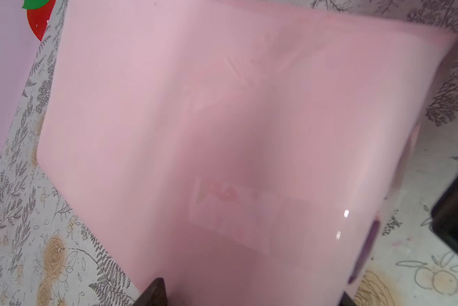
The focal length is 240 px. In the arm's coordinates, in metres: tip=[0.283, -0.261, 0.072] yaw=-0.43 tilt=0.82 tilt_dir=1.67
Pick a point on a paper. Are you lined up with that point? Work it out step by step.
Paper: at (239, 117)
Where the gripper would land if lowered straight down: (244, 292)
Error right in the image ≈ 0.007 m, ignoring height (the point only appears left of the landing spot because of the viewpoint)
Error up in the image ≈ 0.062 m
Image right, in the arm's axes = (cos(yaw), sin(yaw)) = (cos(-0.43), sin(-0.43)) = (0.909, -0.417)
Image up, in the arm's axes = (-sin(yaw), cos(yaw)) = (0.417, 0.909)
Move = error right × image right + error up × image up = 0.007 × (0.909, -0.417) + 0.062 × (0.417, 0.909) = (0.032, 0.053) m
New position = tip + move = (0.283, -0.261) + (0.032, 0.053) = (0.315, -0.208) m
Distance to move = √(0.032² + 0.053²) = 0.062 m
Lined up (within 0.02 m)? 0.062 ≥ 0.02, so no
